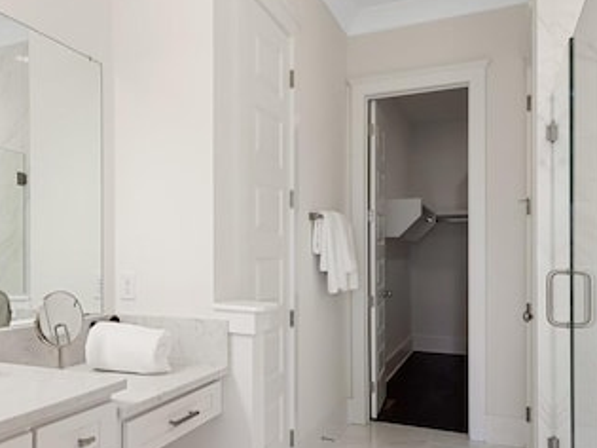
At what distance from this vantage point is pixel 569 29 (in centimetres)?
276

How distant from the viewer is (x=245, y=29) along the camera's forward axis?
245 centimetres

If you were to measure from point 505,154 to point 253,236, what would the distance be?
1.97m

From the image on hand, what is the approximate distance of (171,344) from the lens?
1951 mm

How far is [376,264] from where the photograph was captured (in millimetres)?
4082

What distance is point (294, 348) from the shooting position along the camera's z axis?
289cm

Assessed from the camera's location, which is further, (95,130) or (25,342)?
(95,130)

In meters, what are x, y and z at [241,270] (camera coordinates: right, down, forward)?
(-0.25, 0.20, 2.33)

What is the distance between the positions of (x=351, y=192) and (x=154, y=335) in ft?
7.93

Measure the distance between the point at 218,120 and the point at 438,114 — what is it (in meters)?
4.61

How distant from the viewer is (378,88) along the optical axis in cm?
398

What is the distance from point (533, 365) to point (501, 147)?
1371 millimetres

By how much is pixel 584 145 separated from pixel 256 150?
50.1 inches

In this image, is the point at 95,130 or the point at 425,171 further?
the point at 425,171

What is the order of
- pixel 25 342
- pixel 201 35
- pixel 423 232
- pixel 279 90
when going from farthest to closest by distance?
pixel 423 232, pixel 279 90, pixel 201 35, pixel 25 342

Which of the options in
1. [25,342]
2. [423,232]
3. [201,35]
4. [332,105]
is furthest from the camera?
[423,232]

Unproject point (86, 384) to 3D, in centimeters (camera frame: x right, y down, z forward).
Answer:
(-53, 40, 129)

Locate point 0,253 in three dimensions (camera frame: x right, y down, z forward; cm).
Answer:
(-100, 10, 172)

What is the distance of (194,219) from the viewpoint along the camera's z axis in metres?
2.10

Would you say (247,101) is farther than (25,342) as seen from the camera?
Yes

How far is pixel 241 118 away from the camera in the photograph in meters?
2.38

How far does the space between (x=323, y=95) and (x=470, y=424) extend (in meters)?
2.30

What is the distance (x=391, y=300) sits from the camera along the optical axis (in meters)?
5.71
